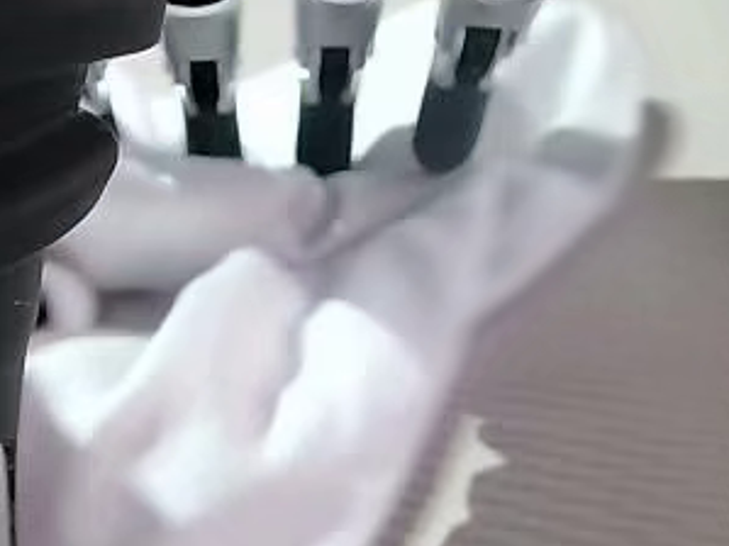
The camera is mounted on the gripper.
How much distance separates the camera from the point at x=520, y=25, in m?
0.16 m
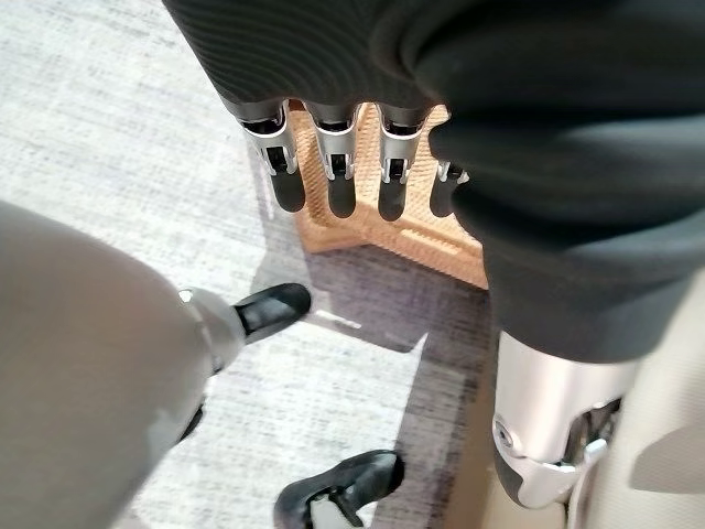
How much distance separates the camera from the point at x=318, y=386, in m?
0.55 m
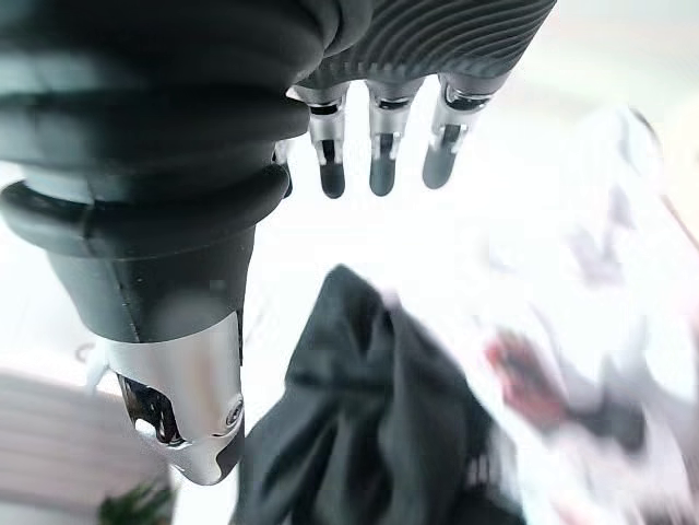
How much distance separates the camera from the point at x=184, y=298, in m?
0.07 m
